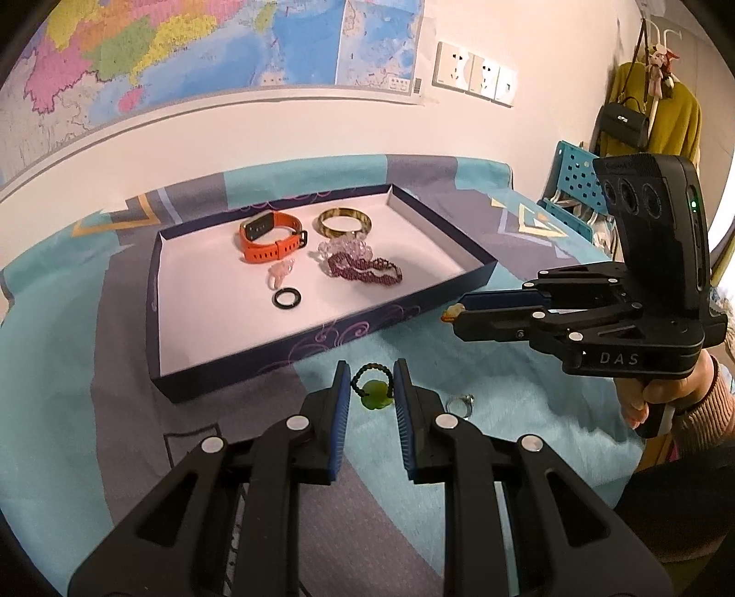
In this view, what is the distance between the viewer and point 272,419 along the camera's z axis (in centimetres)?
15.4

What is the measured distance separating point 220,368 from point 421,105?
0.480m

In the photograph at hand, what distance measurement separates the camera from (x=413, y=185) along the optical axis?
1.561 ft

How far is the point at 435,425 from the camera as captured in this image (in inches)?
3.01

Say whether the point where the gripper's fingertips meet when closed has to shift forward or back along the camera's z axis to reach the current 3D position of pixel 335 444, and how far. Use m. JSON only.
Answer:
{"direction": "back", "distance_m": 0.057}

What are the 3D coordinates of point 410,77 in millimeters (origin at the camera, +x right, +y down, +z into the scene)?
(66, -355, 352)

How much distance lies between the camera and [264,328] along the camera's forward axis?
0.201 metres

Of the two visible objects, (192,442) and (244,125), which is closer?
(192,442)

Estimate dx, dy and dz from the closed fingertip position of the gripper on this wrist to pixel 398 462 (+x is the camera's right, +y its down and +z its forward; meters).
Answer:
(0.017, 0.063, 0.014)

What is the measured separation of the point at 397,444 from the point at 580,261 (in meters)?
0.399

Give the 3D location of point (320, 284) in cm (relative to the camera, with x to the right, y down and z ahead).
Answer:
(-4.3, -1.0, 24.4)

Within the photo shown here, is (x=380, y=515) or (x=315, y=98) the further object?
(x=315, y=98)

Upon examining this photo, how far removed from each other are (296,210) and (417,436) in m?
0.291

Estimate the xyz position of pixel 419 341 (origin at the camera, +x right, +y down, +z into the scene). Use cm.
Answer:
(3.8, 3.5, 21.3)

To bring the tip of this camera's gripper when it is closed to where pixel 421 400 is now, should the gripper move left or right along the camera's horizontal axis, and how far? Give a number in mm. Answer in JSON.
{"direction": "right", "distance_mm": 18}

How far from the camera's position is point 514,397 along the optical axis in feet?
0.600

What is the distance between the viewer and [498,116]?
488mm

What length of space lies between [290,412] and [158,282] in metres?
0.163

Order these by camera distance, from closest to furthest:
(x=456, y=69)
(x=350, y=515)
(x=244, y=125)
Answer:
(x=350, y=515) → (x=244, y=125) → (x=456, y=69)

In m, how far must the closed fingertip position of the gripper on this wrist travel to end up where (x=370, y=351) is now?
0.072

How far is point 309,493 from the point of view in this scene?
0.125m

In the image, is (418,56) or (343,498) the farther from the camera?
(418,56)

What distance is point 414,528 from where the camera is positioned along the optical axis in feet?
0.376

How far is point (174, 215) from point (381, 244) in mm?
275

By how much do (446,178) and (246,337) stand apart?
474mm

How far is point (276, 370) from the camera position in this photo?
17.9cm

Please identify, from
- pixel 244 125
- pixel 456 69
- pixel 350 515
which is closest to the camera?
pixel 350 515
